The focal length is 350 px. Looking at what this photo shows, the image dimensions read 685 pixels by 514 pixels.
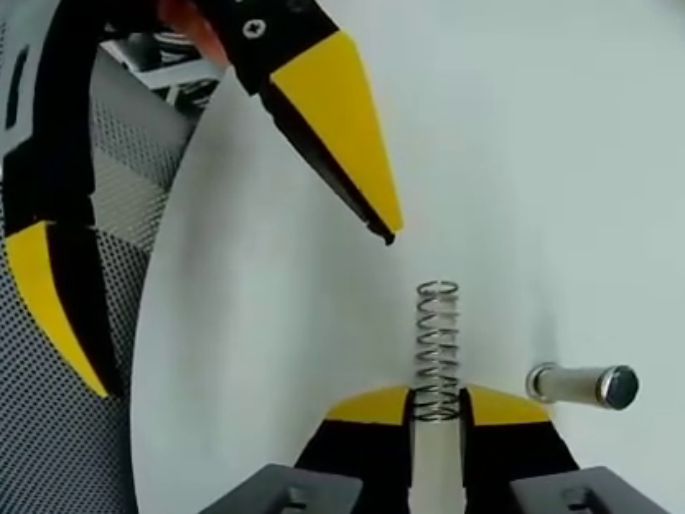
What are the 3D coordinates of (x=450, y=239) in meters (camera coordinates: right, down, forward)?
(0.045, -0.007, 0.141)

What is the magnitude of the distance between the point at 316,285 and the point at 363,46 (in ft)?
0.51

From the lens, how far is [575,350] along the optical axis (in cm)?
11.4

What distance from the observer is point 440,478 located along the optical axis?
11.1cm

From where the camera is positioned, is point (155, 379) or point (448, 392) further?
point (155, 379)

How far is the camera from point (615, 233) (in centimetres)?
12.4

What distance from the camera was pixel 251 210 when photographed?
0.17m

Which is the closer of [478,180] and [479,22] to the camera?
[478,180]

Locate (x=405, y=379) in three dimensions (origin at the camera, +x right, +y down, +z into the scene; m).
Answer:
(0.023, 0.047, 0.127)

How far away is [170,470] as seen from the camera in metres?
0.13

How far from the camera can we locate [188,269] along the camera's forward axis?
16.6 centimetres

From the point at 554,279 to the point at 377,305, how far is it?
0.244 ft

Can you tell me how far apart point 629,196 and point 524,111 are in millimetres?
73

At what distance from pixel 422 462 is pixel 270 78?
133 mm

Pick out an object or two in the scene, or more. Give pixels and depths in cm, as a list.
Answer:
- spring (437, 330): 12.8 cm
- metal pin (580, 383): 7.3 cm
- white table (626, 145): 13.6 cm

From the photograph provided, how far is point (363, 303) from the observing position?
141mm

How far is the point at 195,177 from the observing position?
18.6 centimetres

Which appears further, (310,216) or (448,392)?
(310,216)
